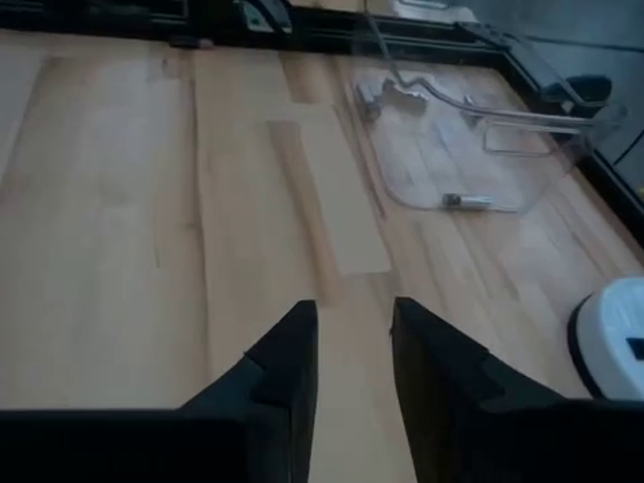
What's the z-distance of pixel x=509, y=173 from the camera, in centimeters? I'd say 43.0 centimeters.
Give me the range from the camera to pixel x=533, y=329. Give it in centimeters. It's about 31.7 centimeters away.
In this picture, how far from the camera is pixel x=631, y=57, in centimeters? Somewhere near 302.7 centimeters.
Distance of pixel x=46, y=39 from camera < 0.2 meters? No.
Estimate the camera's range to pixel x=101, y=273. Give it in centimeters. Close to 27.1 centimeters.
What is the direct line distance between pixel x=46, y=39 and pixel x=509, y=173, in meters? Looks like 0.472 meters.
